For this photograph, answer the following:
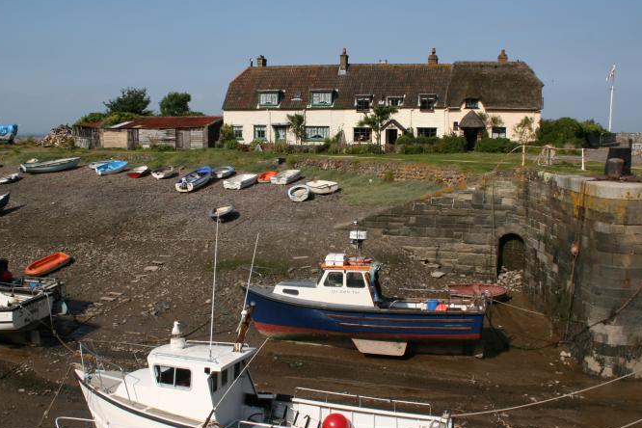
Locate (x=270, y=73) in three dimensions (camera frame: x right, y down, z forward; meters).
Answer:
(-3.52, -9.72, 44.02)

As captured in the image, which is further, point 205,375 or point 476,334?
point 476,334

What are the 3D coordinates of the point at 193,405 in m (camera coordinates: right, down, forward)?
(-2.15, 3.23, 10.46)

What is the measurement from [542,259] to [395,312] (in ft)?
20.8

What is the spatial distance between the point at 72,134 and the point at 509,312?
36204 millimetres

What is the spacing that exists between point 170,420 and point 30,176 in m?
27.1

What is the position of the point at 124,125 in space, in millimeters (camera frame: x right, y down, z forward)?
(-13276, -5964, 42451)

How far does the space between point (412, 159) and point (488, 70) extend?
1263 cm

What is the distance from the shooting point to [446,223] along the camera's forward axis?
906 inches

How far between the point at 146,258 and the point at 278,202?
6607 mm

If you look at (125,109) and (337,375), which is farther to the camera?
(125,109)

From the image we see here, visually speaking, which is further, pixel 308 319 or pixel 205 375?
pixel 308 319

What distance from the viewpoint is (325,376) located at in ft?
51.1

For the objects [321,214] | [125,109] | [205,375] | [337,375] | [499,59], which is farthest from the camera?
[125,109]

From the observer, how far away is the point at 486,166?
1017 inches

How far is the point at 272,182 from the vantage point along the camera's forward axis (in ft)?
97.0

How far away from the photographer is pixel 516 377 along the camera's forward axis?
1577 centimetres

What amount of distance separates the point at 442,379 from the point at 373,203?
11078 millimetres

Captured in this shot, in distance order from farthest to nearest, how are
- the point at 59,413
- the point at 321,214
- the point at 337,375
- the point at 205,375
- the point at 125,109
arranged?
the point at 125,109 > the point at 321,214 > the point at 337,375 > the point at 59,413 > the point at 205,375

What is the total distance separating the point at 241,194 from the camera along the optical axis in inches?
1126

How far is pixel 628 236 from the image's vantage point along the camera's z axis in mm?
15655

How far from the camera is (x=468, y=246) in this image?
75.0 ft

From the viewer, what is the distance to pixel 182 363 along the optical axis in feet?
34.6
